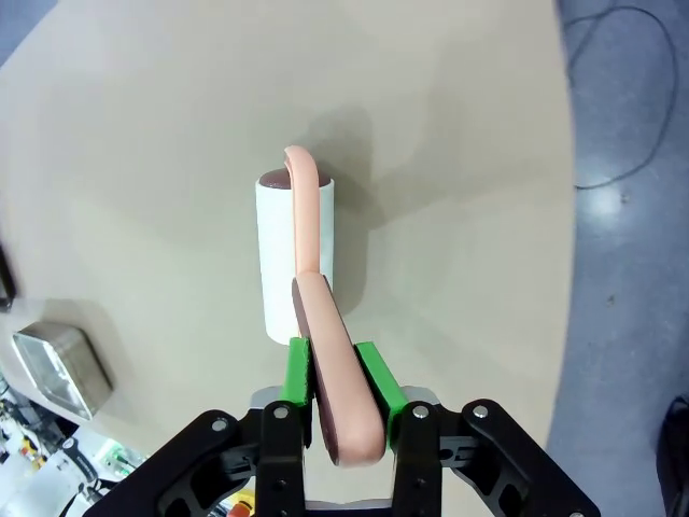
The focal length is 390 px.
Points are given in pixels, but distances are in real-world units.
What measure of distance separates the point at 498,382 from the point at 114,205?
35.0 cm

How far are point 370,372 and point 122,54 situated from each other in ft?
0.982

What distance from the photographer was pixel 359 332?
276 millimetres

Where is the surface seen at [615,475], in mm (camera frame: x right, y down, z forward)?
(1123, 874, 1175)

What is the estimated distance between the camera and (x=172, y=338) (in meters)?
0.349

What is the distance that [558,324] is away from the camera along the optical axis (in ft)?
0.747

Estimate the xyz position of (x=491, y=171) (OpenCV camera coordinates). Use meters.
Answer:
(0.082, -0.053, 0.204)

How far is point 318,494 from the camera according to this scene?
386mm

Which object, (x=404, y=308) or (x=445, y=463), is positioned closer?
(x=445, y=463)

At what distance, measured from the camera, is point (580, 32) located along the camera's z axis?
0.706 m

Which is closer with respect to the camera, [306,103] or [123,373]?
[306,103]

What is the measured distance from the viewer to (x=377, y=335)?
0.894ft

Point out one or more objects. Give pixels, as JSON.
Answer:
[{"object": "white roll", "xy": [283, 274]}]

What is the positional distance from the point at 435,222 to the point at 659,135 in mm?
988

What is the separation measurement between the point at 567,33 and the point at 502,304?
34.59 inches

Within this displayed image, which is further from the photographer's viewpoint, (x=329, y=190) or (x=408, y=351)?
(x=408, y=351)

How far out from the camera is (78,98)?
0.273 meters

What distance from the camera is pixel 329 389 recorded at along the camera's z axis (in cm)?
12.1
